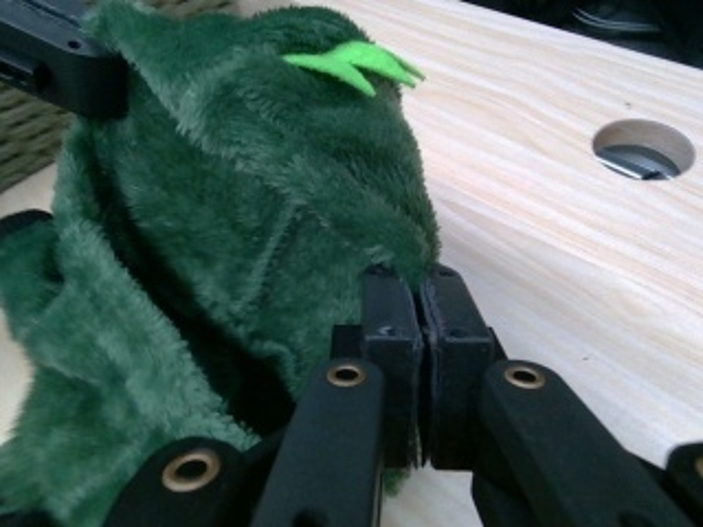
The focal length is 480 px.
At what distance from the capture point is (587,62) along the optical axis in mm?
303

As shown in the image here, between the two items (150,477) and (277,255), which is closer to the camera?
(150,477)

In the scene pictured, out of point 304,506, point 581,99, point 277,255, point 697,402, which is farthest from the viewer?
point 581,99

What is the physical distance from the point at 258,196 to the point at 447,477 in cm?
12.4

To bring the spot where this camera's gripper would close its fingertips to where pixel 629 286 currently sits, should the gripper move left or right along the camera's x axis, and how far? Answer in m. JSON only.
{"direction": "right", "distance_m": 0.110}

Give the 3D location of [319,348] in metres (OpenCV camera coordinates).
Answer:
(-0.008, 0.022, 0.126)

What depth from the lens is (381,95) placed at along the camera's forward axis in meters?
0.110

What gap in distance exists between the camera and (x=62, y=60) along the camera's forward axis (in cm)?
10.2

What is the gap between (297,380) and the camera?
0.440 ft

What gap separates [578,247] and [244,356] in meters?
0.162

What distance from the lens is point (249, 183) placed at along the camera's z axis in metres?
0.109

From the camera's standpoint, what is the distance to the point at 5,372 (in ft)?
0.753

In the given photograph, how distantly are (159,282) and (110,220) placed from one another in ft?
0.075

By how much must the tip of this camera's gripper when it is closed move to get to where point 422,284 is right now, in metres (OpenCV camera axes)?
(0.004, -0.002, -0.012)

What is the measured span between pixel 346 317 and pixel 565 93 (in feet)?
0.809

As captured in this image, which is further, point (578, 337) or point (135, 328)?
point (578, 337)

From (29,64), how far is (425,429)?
0.113m

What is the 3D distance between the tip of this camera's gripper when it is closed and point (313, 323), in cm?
2.6

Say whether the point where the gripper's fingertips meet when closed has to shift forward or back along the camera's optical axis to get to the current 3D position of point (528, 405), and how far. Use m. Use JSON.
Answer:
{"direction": "back", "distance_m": 0.049}

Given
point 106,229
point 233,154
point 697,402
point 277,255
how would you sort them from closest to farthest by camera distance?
point 233,154 < point 277,255 < point 106,229 < point 697,402

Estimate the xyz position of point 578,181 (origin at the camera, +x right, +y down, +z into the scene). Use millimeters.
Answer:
(118, -43, 245)

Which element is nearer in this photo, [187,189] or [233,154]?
[233,154]

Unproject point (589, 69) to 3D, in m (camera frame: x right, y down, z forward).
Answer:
(0.151, -0.123, 0.299)

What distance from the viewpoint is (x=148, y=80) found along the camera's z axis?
104mm

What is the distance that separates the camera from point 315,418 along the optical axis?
0.061 metres

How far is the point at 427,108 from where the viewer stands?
0.299 metres

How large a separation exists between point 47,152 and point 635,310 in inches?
14.02
